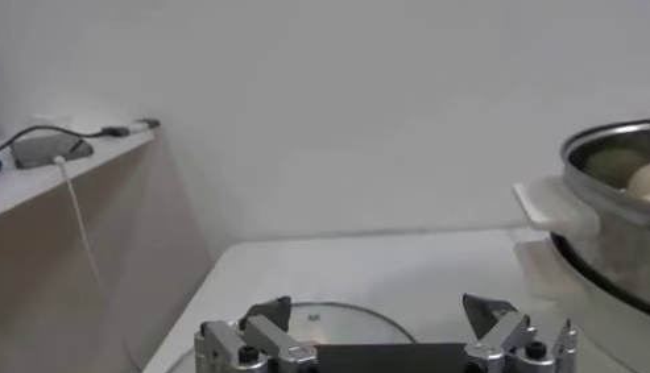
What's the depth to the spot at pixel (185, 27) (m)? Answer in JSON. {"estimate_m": 0.664}
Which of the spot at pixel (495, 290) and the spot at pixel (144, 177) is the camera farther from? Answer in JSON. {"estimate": "spot at pixel (144, 177)"}
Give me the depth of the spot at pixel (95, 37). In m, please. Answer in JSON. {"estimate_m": 0.687}
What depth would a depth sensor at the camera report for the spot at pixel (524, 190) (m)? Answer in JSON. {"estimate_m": 0.342}
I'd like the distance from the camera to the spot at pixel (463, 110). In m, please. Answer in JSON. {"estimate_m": 0.649}
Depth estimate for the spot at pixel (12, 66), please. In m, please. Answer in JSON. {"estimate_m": 0.721}
